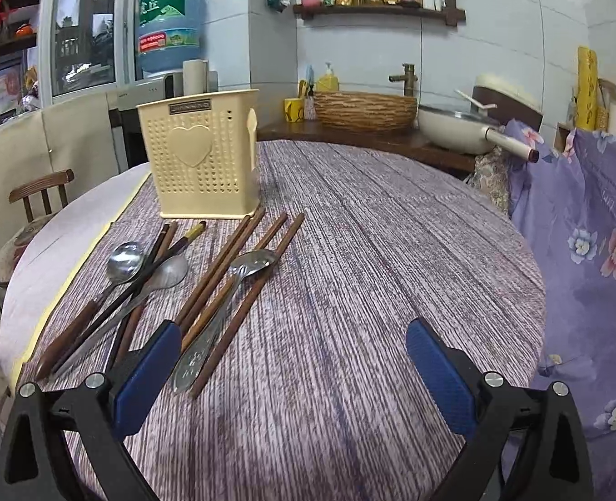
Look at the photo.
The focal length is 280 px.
Of the utensils at (219,275) and the holder at (203,159), the shallower in depth is the utensils.
Of point (500,261) and point (146,388), the shallower in depth is point (146,388).
Of point (229,262) and point (273,61), the shallower in depth is point (229,262).
Of point (412,15) and point (160,238), the shallower in depth is point (160,238).
In this image, the depth of point (462,388) is roughly 6.7 cm.
Taking depth into account, the utensils at (219,275) and the holder at (203,159) are 14.2 cm apart.
